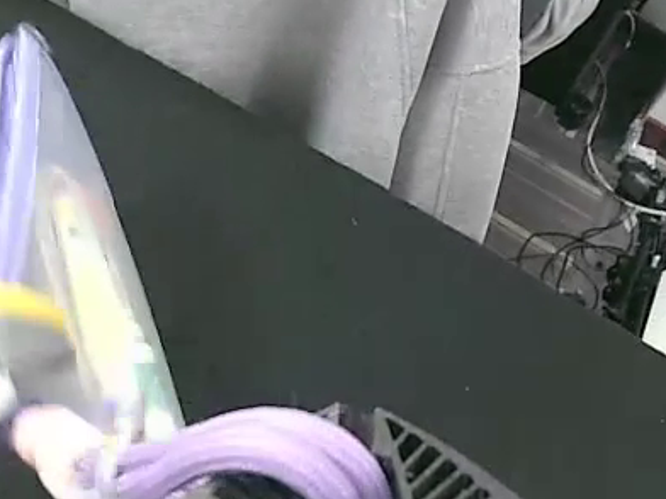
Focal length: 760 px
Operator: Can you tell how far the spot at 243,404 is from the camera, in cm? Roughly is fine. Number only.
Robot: 41
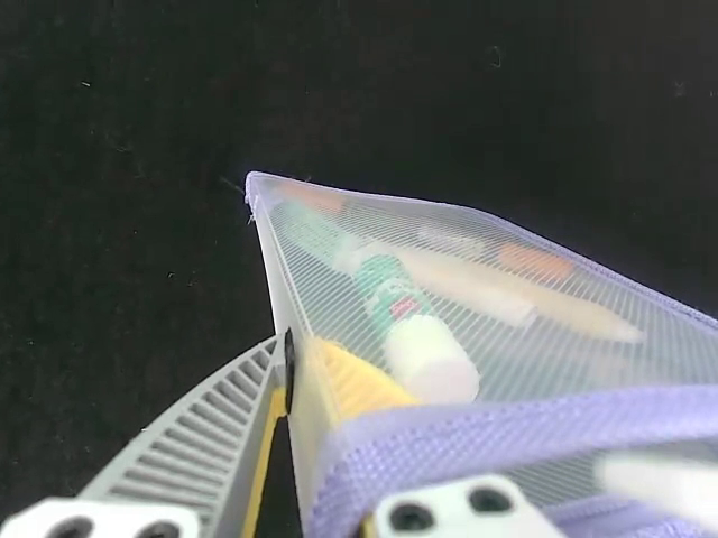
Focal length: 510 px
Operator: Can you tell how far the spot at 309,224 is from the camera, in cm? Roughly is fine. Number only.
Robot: 25
